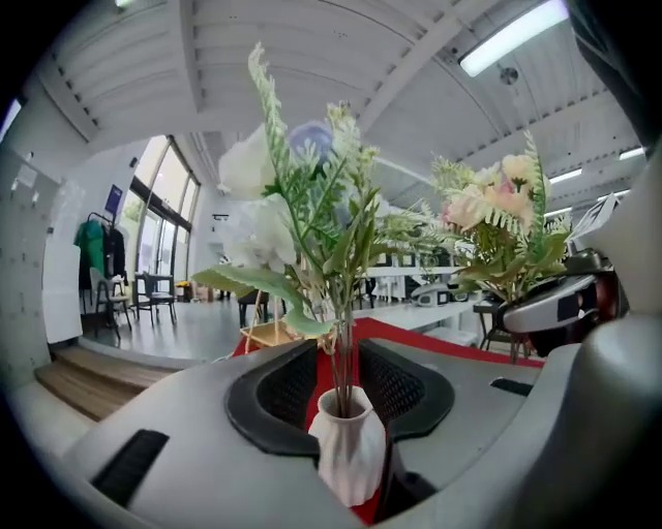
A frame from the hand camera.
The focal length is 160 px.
Seen from the camera, the point at (445, 299) lies at a depth of 1453mm.
Looking at the point at (251, 348) and the point at (457, 336), what sits nearer the lens is the point at (251, 348).
In the real scene, the point at (457, 336) and the point at (445, 299) are separated by 668mm, point to point.
